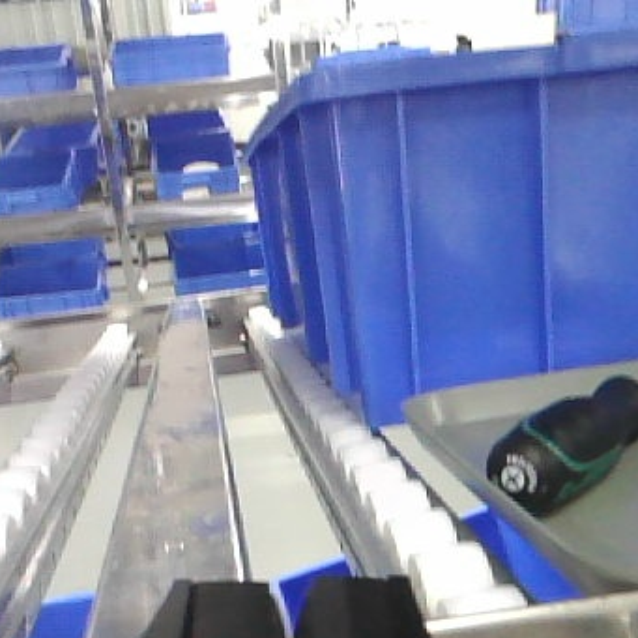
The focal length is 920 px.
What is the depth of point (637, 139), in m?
0.43
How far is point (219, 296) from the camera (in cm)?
111.7
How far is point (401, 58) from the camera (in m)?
0.40
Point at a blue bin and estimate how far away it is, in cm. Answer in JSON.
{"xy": [483, 216], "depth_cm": 43.1}
